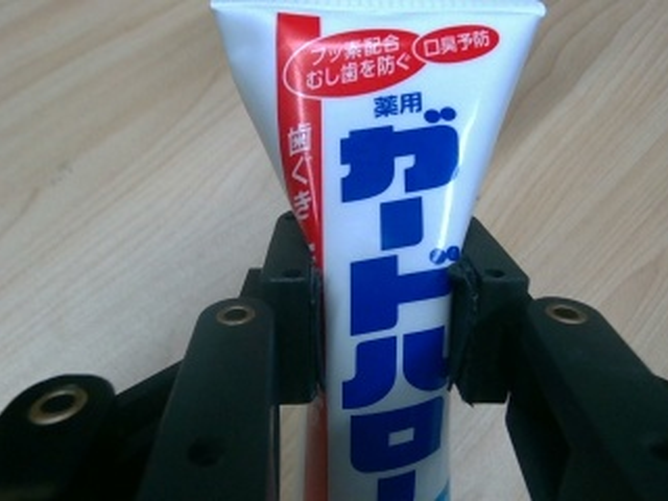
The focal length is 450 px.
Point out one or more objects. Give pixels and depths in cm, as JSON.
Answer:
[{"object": "toothpaste tube", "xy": [389, 188], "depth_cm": 8.1}]

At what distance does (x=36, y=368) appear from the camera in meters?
0.183

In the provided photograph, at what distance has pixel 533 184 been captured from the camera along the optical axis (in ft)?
0.766

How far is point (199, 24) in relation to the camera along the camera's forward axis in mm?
262

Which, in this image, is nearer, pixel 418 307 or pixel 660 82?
pixel 418 307

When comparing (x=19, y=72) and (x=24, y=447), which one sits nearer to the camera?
(x=24, y=447)

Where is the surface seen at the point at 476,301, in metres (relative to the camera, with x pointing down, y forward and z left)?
(0.009, 0.080, -0.025)

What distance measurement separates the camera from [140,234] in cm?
20.9

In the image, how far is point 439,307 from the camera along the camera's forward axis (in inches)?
3.43

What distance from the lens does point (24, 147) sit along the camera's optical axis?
0.222 meters

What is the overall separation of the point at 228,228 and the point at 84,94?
0.361ft

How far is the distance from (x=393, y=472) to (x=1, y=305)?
0.602 feet

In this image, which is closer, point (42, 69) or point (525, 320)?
point (525, 320)

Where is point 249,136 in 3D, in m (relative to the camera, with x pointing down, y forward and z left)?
(-0.058, 0.233, 0.043)

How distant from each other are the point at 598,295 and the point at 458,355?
161mm

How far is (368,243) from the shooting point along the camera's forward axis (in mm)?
83

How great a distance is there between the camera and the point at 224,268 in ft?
0.673

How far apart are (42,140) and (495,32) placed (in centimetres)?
22.7
